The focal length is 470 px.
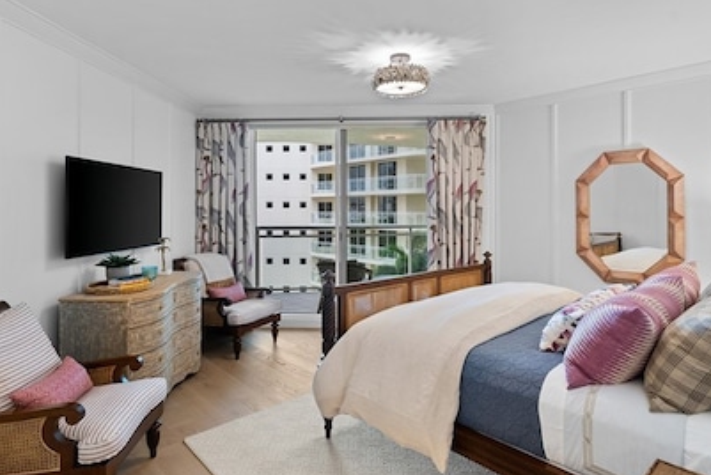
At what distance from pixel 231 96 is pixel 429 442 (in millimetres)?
3721

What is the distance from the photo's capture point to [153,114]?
14.1ft

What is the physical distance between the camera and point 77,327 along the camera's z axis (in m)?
3.13

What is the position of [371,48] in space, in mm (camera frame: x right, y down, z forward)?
(113, -1304, 3153)

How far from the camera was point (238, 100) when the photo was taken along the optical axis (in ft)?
15.7

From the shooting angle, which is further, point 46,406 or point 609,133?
point 609,133

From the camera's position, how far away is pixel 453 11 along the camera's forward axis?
2.54 metres

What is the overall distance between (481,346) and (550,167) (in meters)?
2.94

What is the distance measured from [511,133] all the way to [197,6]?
11.4ft

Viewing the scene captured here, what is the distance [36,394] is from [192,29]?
7.07 feet

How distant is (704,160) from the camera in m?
3.68

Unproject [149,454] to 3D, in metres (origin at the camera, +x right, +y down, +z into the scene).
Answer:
(-1.17, 1.23, 2.78)

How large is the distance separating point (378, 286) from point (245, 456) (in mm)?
1340

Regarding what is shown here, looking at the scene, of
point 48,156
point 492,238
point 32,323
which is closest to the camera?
point 32,323

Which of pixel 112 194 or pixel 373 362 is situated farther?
pixel 112 194

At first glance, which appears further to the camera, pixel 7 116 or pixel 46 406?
pixel 7 116

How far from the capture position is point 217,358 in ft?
14.5

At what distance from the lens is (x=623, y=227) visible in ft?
13.9

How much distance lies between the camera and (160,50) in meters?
3.29

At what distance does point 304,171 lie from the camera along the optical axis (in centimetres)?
557

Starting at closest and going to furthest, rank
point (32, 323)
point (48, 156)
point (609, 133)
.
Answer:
point (32, 323)
point (48, 156)
point (609, 133)

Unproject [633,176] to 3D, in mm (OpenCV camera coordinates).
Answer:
(2482, -553, 4088)

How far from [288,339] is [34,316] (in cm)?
262
